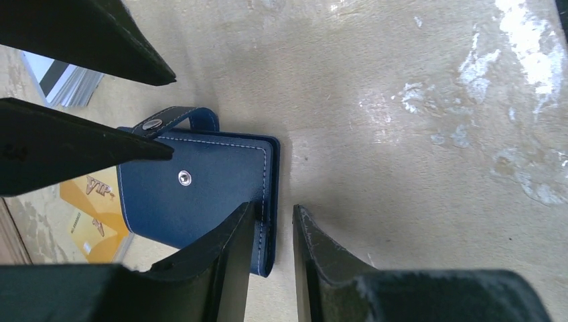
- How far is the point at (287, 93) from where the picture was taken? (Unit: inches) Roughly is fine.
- 6 inches.
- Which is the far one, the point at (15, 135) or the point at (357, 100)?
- The point at (357, 100).
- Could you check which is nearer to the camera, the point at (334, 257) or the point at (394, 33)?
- The point at (334, 257).
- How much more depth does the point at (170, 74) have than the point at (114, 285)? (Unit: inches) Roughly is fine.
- 4 inches.
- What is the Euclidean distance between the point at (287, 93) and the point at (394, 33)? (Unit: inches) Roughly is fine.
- 2 inches.
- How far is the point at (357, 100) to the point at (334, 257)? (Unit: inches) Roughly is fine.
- 3 inches.
